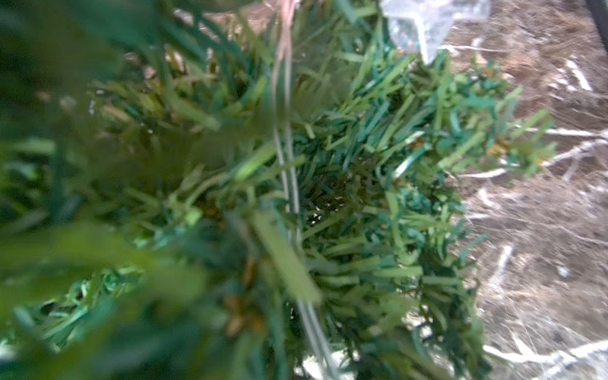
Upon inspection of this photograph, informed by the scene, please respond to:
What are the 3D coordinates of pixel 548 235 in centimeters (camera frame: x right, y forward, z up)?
(24.1, 25.6, -4.1)

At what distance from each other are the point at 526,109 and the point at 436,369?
1.105ft

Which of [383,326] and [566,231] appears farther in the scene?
[566,231]

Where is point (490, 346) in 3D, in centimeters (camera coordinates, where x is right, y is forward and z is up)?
(17.2, 24.2, -13.4)

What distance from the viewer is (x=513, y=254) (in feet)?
0.845

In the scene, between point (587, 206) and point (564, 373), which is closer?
point (564, 373)

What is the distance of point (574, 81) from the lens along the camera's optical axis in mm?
286

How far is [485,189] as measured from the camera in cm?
27.7

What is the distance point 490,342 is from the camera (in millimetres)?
243

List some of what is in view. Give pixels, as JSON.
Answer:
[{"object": "string light", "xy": [290, 151]}]

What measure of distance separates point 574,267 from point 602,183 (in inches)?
3.42

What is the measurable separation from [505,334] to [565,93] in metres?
0.254

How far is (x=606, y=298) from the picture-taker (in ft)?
0.771

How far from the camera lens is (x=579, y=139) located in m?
0.271

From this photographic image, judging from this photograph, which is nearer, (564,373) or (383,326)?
(383,326)

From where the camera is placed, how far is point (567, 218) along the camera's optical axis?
256 millimetres

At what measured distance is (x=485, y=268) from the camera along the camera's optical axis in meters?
0.259

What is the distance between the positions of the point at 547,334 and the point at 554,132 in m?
0.192
